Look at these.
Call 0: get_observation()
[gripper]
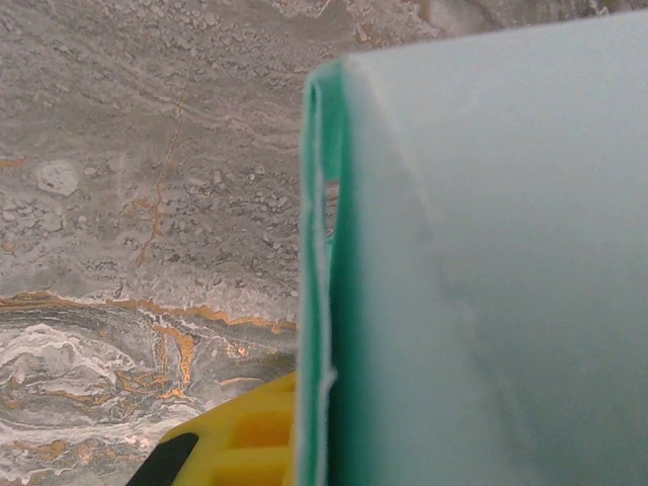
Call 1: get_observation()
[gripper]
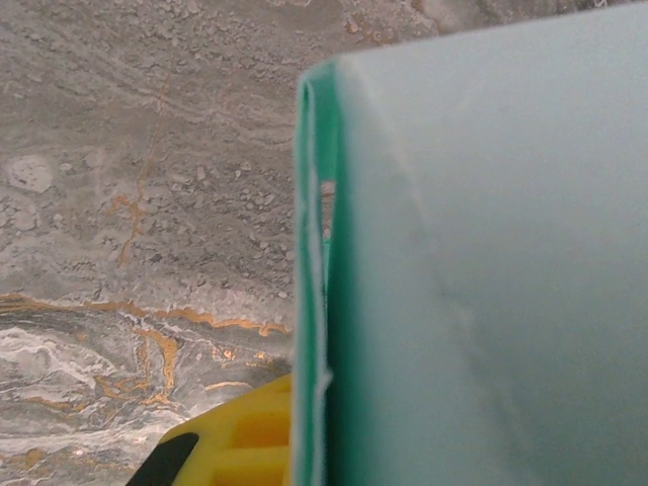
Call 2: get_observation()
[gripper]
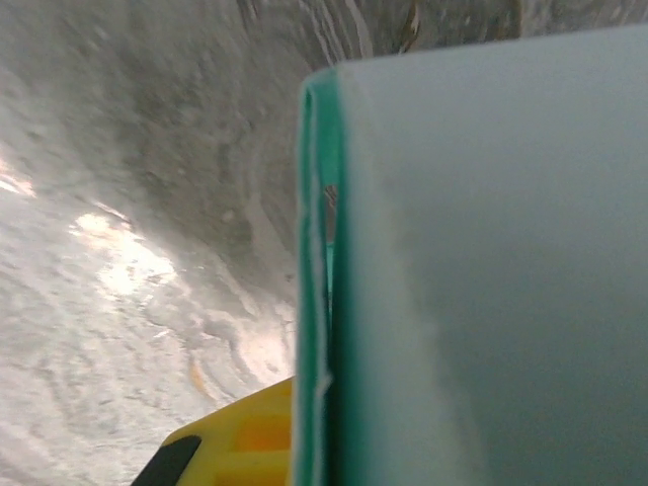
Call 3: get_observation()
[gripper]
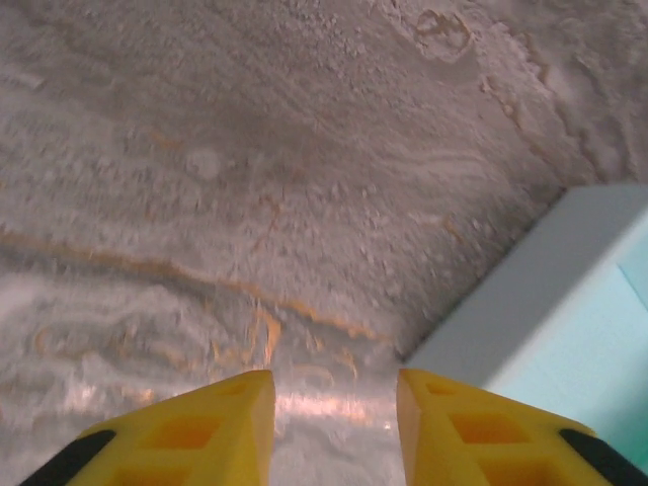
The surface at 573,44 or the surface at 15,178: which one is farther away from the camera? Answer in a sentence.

Of the two, the surface at 573,44 and the surface at 15,178, the farther is the surface at 573,44.

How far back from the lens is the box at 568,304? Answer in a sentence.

In camera coordinates, the box at 568,304 has a depth of 0.123 m.

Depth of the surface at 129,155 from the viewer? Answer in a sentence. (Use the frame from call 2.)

The surface at 129,155 lies at roughly 0.073 m from the camera.

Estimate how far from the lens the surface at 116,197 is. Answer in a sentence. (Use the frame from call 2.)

The photo places the surface at 116,197 at a depth of 0.077 m.

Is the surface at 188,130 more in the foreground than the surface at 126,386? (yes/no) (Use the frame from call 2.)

Yes.

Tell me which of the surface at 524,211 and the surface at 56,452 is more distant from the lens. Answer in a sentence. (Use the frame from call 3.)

Of the surface at 524,211 and the surface at 56,452, the one with the larger depth is the surface at 524,211.

